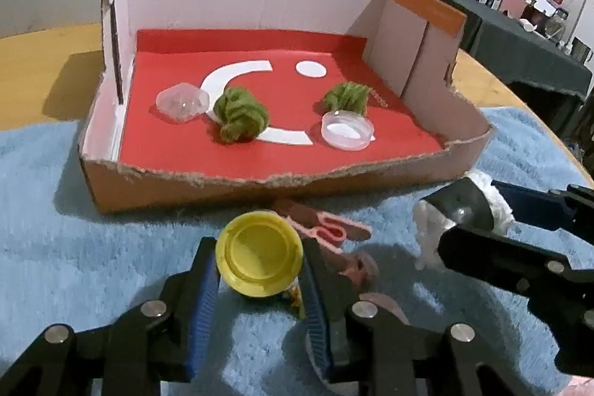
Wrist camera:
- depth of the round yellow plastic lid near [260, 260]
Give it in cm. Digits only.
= 11.1
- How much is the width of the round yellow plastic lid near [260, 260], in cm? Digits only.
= 3.0
